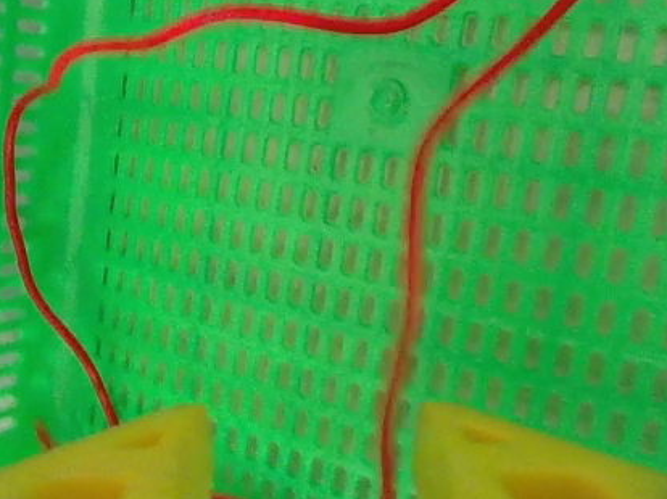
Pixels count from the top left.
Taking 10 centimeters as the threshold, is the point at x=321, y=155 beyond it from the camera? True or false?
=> true
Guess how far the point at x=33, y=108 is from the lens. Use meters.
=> 0.176 meters
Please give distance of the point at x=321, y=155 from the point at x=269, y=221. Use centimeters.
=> 2.3 centimeters
